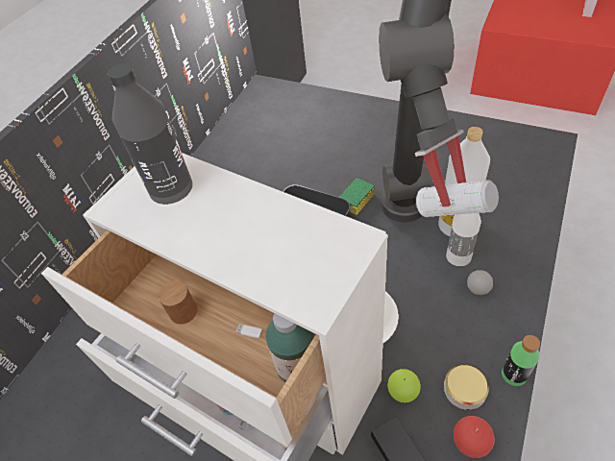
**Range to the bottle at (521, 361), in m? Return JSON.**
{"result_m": 0.977}

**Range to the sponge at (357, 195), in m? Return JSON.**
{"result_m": 1.372}

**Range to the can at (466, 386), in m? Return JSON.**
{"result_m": 1.028}

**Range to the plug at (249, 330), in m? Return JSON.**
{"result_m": 0.798}

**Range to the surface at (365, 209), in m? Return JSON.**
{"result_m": 1.386}

